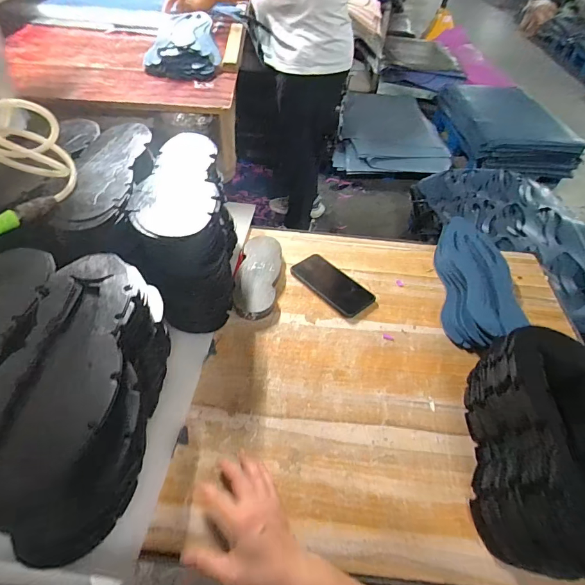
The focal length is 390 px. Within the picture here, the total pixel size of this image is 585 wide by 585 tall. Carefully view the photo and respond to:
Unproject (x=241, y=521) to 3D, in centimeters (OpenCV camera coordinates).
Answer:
(-5.4, 24.1, 40.8)

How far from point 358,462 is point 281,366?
17.8cm

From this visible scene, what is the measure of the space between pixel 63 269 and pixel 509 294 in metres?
0.67

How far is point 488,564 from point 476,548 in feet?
0.06

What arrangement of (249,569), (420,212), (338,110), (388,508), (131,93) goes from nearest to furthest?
1. (249,569)
2. (388,508)
3. (131,93)
4. (420,212)
5. (338,110)

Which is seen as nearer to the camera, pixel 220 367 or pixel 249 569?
pixel 249 569

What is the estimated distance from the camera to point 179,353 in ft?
1.97

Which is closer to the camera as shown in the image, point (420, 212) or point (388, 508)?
point (388, 508)

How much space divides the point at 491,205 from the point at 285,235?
1.25 m

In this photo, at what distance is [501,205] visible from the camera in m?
1.65

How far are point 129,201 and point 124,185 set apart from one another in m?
0.04

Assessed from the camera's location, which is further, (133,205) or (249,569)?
(133,205)

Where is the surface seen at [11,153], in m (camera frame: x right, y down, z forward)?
(-0.370, -0.183, 0.509)

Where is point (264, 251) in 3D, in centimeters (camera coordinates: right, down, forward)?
(-5.5, -8.2, 76.6)

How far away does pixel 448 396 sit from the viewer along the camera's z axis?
572mm

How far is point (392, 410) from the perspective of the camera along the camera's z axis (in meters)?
0.55

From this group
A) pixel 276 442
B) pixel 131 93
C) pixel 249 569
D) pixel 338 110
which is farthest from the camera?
pixel 338 110

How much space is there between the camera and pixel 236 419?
0.54m

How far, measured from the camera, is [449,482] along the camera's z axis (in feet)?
1.60

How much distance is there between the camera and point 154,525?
448 mm

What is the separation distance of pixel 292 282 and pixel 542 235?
4.265ft

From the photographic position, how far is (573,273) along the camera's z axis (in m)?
1.33

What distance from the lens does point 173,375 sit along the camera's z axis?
572 mm
